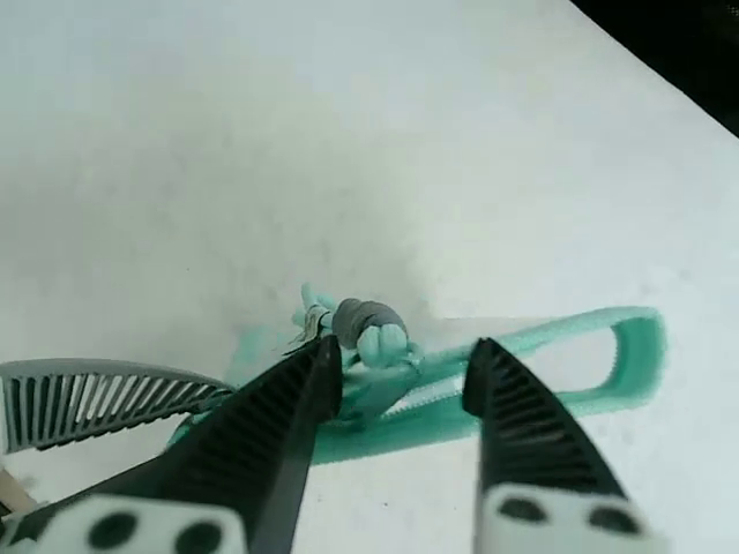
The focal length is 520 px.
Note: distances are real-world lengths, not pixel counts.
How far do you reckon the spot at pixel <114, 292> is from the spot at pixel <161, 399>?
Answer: I'd say 19.8 centimeters.
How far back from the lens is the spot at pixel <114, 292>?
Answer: 31.5 centimeters.
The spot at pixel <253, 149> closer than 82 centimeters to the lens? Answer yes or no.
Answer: yes
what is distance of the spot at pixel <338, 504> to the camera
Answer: Looks like 30.3 centimeters.
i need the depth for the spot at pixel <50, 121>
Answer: About 33.2 centimeters.
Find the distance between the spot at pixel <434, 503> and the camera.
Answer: Approximately 31.0 centimeters.
